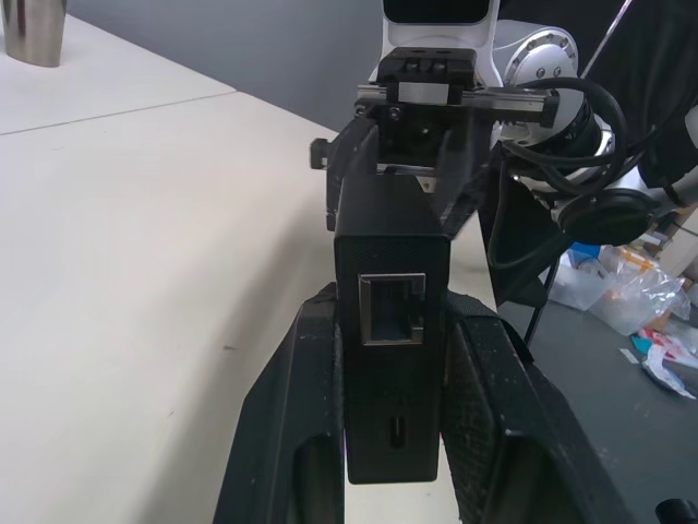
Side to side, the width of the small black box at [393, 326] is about 1.8 centimeters.
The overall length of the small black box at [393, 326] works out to 7.1 centimeters.
